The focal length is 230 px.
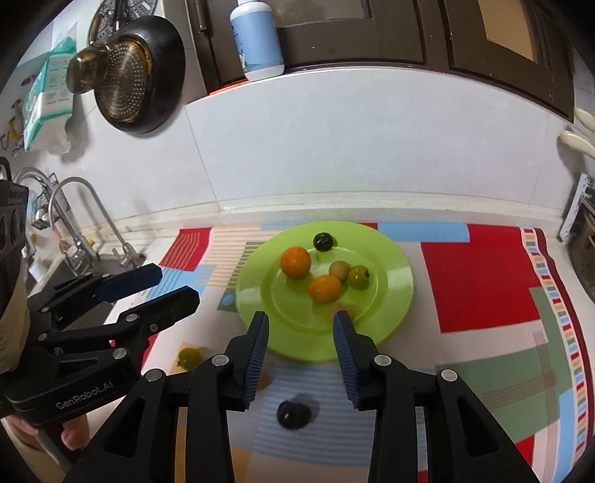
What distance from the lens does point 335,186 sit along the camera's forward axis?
0.334 meters

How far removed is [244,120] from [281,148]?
0.070 meters

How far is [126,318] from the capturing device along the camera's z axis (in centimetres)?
9.1

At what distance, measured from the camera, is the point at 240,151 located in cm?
31.7

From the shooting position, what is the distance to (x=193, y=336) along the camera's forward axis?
25.7cm

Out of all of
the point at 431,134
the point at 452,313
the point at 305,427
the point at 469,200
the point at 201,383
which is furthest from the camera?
the point at 469,200

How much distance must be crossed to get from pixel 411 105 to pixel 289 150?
0.184 m

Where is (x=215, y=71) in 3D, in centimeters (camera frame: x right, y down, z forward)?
(-14.5, -31.2, 27.4)

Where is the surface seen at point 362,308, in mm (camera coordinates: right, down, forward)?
(69, 60, 247)

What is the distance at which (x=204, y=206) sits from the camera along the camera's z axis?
15.75 inches

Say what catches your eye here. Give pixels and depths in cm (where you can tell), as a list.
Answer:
- smaller orange fruit [324, 289]: 24.9 cm
- pale tan fruit [339, 269]: 27.1 cm
- patterned mat [480, 282]: 23.9 cm
- large orange [295, 262]: 28.0 cm
- green tomato-like fruit [358, 277]: 25.6 cm
- sink faucet [64, 211]

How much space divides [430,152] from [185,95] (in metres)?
0.378

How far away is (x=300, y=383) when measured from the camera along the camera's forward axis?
20.1 centimetres

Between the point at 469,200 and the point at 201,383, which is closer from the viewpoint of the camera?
the point at 201,383

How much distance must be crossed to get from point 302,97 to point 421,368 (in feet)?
1.137

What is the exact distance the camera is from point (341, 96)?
239 mm

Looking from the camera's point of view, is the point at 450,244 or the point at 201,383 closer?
the point at 201,383

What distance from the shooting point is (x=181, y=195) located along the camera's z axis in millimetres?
393
